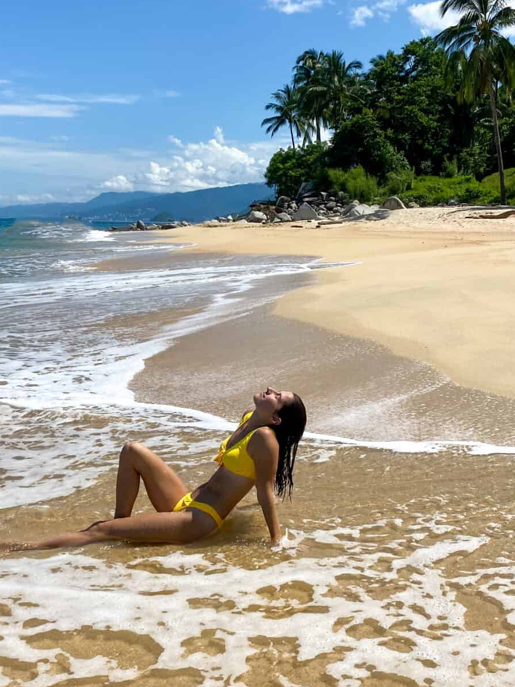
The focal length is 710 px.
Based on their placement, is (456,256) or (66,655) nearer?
(66,655)

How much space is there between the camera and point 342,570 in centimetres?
367

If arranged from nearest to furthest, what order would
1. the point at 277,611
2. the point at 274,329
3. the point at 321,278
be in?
the point at 277,611 < the point at 274,329 < the point at 321,278

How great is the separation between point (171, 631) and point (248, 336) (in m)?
6.98

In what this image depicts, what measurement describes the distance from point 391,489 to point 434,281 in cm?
896

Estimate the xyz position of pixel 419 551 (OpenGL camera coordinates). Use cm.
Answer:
(88, -113, -385)

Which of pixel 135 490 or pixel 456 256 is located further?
pixel 456 256

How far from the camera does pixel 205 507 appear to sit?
411 cm

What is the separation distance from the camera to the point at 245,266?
2158 cm

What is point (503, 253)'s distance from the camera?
57.6 ft

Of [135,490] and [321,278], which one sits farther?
[321,278]

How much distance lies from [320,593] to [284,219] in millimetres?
47296

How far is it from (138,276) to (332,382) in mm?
13733

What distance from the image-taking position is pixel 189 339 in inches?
401

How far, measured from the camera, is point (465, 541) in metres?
3.95

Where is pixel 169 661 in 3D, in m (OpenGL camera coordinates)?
(-0.37, -1.35, -2.90)

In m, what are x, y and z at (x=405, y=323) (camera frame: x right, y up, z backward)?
(1.96, 0.25, -9.68)

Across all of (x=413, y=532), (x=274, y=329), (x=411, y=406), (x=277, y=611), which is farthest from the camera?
(x=274, y=329)

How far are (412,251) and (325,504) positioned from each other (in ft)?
56.9

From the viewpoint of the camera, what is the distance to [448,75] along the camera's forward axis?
42426 mm

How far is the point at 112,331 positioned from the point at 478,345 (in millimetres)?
5667

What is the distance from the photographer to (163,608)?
10.9 ft

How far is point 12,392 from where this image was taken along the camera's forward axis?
24.8 feet
